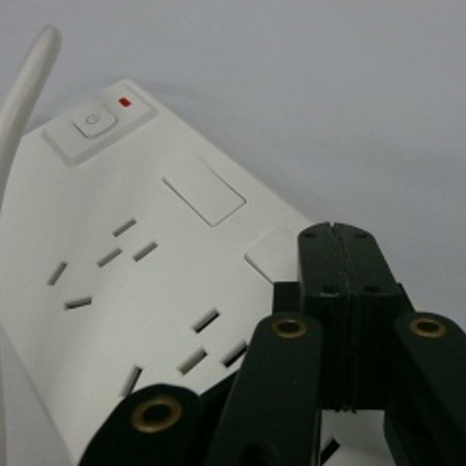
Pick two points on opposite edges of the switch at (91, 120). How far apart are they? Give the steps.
True span: about 1.2 cm
Edges: (78, 129), (105, 111)
Span in pixels = sqrt((105 - 78)^2 + (129 - 111)^2) = 32 px
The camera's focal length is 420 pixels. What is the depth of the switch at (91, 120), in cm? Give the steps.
Distance = focal length * true span / span in pixels = 420 * 1.2 / 32 = 15.8 cm
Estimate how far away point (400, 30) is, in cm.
22.1
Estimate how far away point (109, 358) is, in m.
0.109
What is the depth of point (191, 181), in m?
0.140
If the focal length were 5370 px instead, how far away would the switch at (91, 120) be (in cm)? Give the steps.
Distance = focal length * true span / span in pixels = 5370 * 1.2 / 32 = 201.4 cm
